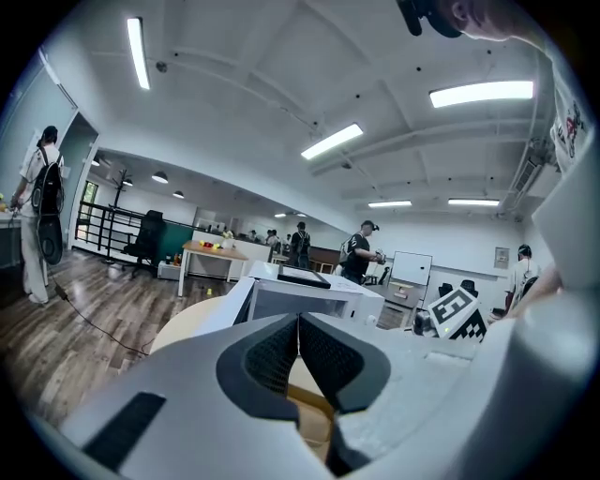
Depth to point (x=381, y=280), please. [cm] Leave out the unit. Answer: 430
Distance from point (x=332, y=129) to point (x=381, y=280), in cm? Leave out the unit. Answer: 458
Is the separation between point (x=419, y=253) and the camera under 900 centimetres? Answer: yep
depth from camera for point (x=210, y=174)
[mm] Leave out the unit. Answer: 2589
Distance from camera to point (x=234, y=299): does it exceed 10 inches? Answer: nope
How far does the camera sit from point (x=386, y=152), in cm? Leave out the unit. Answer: 240
